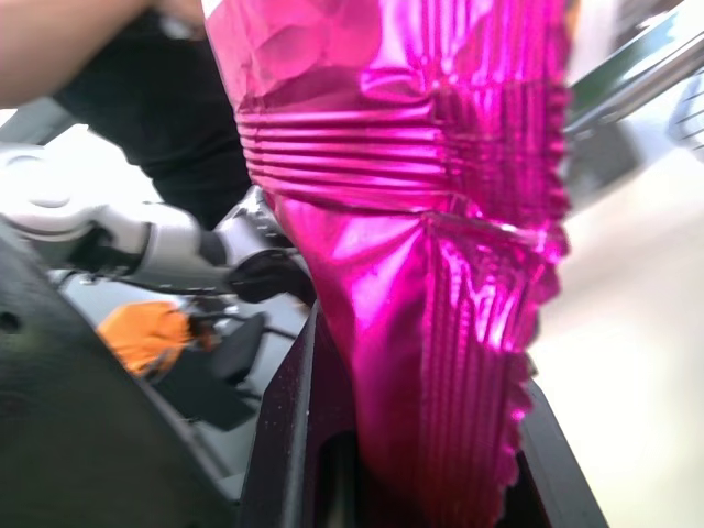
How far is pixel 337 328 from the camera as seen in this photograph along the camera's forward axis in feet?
0.209

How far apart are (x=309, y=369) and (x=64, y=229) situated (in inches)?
11.22

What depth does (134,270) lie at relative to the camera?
32.6 cm

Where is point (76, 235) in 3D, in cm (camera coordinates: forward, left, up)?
(29.0, 18.4, 1.8)

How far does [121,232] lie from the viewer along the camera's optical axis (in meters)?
0.312

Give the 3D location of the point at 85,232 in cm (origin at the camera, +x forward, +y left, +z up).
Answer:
(29.5, 18.1, 2.1)

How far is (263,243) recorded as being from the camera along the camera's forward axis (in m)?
0.383

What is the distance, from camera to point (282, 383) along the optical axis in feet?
0.219

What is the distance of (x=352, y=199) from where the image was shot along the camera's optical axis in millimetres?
60

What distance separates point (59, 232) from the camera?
0.922 feet

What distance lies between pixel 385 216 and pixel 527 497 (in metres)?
0.042

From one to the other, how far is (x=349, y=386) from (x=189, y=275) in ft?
1.040

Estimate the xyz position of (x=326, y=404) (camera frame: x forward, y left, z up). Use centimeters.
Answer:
(6.0, 0.3, -2.0)

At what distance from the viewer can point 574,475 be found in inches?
2.37

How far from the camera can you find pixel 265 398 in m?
0.067

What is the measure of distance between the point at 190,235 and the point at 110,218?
0.203 feet

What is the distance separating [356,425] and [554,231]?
37 mm
